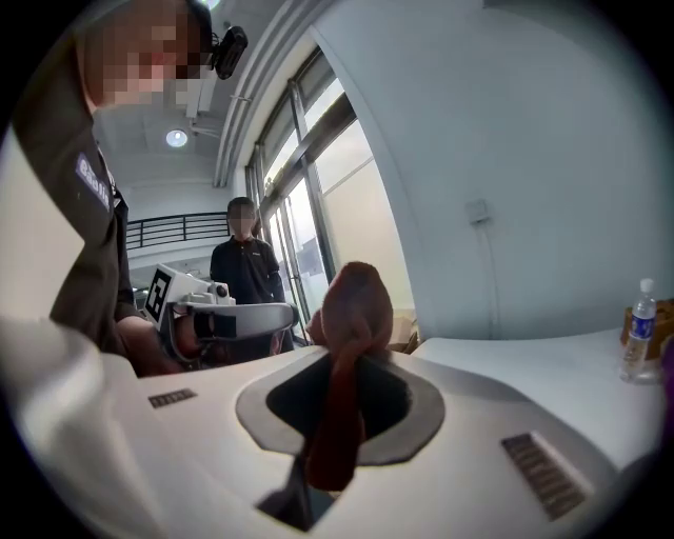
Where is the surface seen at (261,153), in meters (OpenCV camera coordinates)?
(-1.734, -2.576, 2.902)

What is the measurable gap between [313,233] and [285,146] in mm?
1706

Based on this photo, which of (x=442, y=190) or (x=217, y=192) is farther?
(x=217, y=192)

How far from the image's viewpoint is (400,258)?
1122 millimetres

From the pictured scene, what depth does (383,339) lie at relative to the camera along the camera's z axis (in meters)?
0.100

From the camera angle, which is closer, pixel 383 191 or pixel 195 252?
pixel 383 191

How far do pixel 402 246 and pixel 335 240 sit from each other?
93.2 centimetres

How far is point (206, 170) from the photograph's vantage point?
352.4cm

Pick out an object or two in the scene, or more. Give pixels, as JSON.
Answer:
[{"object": "cloth", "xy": [356, 305]}]

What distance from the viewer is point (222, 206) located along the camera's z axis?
399.1 centimetres

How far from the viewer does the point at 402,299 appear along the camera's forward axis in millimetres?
1164

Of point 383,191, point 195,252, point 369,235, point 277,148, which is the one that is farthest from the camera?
point 195,252

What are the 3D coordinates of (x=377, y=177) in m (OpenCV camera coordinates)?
(0.303, -0.708, 1.128)

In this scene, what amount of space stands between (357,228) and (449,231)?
2.812ft

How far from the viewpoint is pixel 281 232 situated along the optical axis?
2263 millimetres

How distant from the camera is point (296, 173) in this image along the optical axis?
5.943ft

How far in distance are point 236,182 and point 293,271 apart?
327.5 centimetres

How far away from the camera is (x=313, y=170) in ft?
5.431
